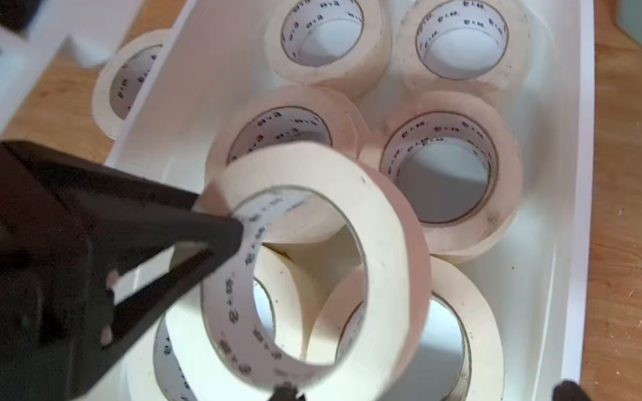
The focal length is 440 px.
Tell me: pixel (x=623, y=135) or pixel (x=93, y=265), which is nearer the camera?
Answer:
pixel (x=93, y=265)
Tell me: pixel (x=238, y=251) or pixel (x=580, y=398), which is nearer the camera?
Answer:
pixel (x=580, y=398)
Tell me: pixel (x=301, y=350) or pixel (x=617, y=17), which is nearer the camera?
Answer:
pixel (x=301, y=350)
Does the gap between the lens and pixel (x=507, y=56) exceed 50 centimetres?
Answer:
no
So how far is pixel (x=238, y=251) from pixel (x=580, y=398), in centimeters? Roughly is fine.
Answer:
17 centimetres
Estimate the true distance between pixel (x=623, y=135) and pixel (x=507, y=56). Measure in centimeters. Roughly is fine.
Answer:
12 centimetres
